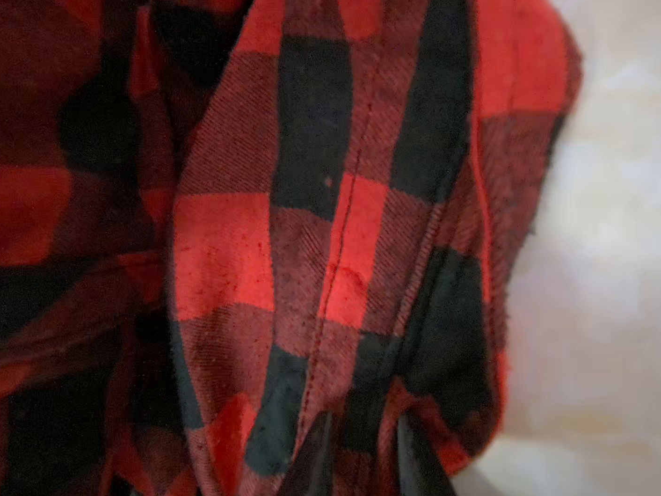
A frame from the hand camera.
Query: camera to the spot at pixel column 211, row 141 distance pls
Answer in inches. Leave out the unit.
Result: 4.0
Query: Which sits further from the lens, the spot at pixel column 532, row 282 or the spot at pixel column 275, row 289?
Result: spot at pixel column 275, row 289
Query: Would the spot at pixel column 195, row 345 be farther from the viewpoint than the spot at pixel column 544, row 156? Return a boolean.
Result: True
